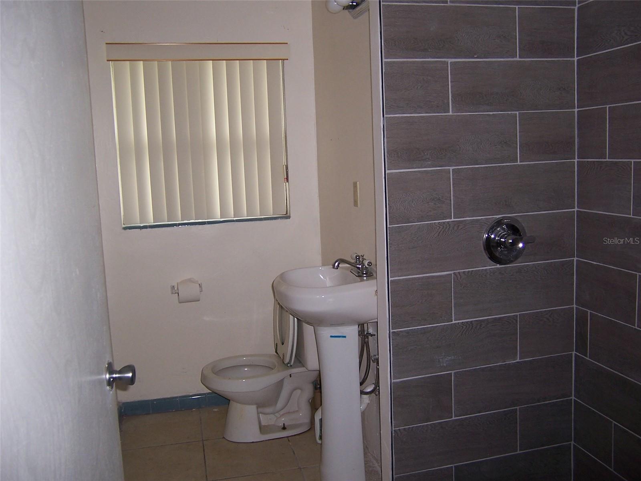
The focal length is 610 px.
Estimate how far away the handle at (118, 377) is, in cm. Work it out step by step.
Edge pixels: (105, 375), (136, 375)
Real span ≈ 7.1 cm
Span in pixels = 136 - 105 = 31 px
Depth = focal length · real span / span in pixels = 610 · 7.1 / 31 = 139.7 cm
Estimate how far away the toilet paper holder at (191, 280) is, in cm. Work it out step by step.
Edge pixels: (170, 287), (202, 285)
Real span ≈ 17.1 cm
Span in pixels = √((202 - 170)² + (287 - 285)²) = 32 px
Depth = focal length · real span / span in pixels = 610 · 17.1 / 32 = 326.0 cm
